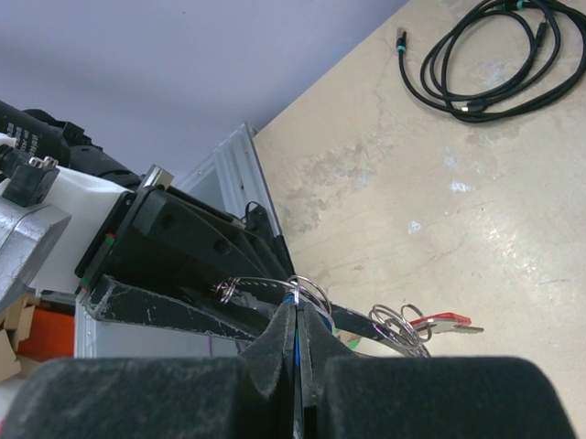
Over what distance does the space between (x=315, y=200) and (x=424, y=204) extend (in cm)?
17.1

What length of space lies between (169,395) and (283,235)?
0.585m

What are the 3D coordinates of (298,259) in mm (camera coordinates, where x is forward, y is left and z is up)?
(583, -8, -58)

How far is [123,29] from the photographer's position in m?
0.565

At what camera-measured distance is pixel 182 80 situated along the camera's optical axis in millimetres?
649

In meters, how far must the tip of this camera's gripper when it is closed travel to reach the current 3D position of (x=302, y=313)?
0.027

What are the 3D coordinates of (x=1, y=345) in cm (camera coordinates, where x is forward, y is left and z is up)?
(217.3, 158.9, -68.7)

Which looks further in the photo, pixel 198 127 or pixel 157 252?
pixel 198 127

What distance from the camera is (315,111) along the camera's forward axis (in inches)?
26.22

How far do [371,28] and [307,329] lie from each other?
0.665 m

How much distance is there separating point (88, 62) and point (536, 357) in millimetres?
678

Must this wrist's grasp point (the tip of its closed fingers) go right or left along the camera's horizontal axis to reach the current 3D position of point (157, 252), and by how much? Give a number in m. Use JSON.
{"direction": "left", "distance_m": 0.072}

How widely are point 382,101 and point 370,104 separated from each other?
20mm

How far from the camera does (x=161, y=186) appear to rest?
20.5cm

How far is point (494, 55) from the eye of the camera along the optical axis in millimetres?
491

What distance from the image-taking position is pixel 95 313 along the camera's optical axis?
7.45 inches

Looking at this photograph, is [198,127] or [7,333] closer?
[198,127]

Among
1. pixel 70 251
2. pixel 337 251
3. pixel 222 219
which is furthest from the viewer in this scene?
pixel 337 251

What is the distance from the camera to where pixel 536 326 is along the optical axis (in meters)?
0.370

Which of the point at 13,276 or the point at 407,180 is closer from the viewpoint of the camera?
the point at 13,276

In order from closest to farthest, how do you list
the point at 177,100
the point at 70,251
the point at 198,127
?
the point at 70,251 < the point at 177,100 < the point at 198,127

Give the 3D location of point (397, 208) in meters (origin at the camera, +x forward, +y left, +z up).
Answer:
(0.507, -0.135, 0.013)

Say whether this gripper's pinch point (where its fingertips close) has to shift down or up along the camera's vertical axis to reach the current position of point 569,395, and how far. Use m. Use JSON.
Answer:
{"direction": "down", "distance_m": 0.127}

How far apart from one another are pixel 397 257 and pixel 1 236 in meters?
0.414

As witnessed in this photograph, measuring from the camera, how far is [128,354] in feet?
2.474

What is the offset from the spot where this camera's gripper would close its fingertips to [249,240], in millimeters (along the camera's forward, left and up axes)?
(116, 30, 14)

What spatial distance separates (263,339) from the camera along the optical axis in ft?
0.317
